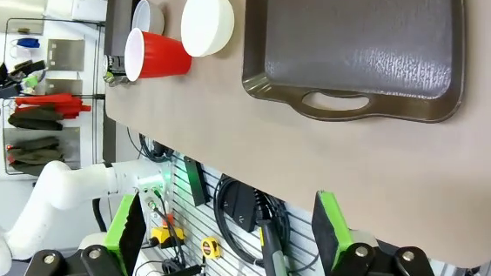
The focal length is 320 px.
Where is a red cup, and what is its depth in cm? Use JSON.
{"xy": [151, 55], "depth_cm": 53.4}
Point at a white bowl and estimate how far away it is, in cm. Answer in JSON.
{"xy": [207, 16], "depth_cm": 46.6}
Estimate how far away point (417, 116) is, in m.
0.238
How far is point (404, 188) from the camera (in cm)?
26.8
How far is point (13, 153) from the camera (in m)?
3.629
